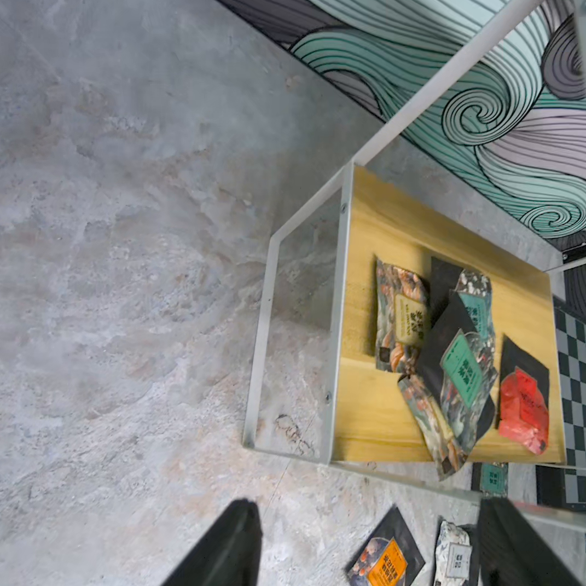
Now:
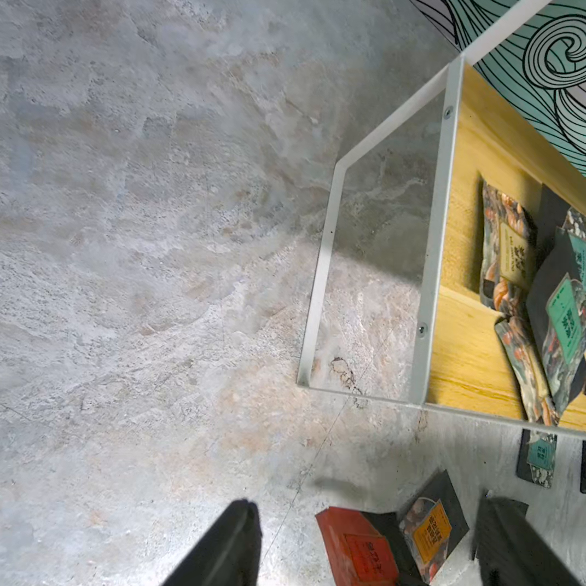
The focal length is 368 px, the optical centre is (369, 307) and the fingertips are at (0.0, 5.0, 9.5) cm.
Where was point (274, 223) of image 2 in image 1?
[213, 299]
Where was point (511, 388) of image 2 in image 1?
[416, 436]
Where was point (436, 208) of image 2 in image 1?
[336, 293]
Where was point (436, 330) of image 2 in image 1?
[339, 397]
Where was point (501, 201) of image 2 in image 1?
[397, 275]
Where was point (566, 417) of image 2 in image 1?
[476, 452]
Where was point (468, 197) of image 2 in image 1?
[364, 277]
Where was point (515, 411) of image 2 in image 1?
[422, 456]
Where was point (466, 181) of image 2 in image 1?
[363, 264]
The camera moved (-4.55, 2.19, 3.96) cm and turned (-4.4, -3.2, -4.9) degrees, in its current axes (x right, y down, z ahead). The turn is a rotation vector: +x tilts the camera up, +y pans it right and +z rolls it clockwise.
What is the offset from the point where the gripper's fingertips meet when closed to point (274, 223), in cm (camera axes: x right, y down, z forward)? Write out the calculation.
In image 1: (213, 299)
Lens distortion: small
Without the rotation = (213, 299) rotated by (4.4, 3.2, 4.9) degrees = (238, 259)
Shift in x = 238 - 274 = -36 px
Pixels from centre = 238 - 369 = -131 px
Depth = (focal length * move right - pixels from centre * move ahead) / shift = (368 * (-4.55) - (-131) * 3.96) / (-36) = (-1674.4 - (-518.76)) / (-36) = -1155.64 / (-36) = 32.1 cm
Right of the camera: about -8.4 cm
Down from the camera: about -6.8 cm
From the fingertips = (right, down, depth) - fingertips = (-8.4, -6.8, 32.1) - (0.0, 5.0, 9.5) = (-8.4, -11.8, 22.6) cm
Would closing now pinch that exact spot? no
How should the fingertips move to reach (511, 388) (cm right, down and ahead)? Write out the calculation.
In image 1: (416, 436)
Lens distortion: small
Without the rotation = (416, 436) rotated by (4.4, 3.2, 4.9) degrees = (426, 410)
Shift in x = 426 - 511 = -85 px
Pixels from centre = 426 - 369 = 57 px
Depth = (focal length * move right - pixels from centre * move ahead) / shift = (368 * (-4.55) - 57 * 3.96) / (-85) = (-1674.4 - 225.72) / (-85) = -1900.12 / (-85) = 22.4 cm
Right of the camera: about 8.6 cm
Down from the camera: about 4.6 cm
From the fingertips = (right, down, depth) - fingertips = (8.6, 4.6, 22.4) - (0.0, 5.0, 9.5) = (8.6, -0.4, 12.9) cm
Would closing now pinch that exact spot? no
